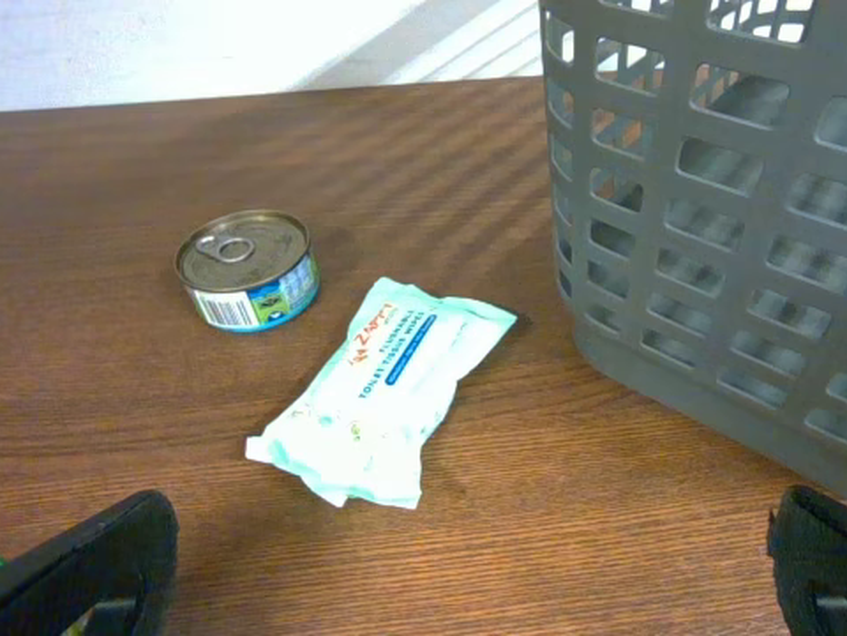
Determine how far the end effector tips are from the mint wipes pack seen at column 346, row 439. 16.5cm
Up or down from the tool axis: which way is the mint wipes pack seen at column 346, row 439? down
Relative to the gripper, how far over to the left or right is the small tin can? 13.9cm left
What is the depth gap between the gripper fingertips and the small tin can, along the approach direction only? 23.5cm
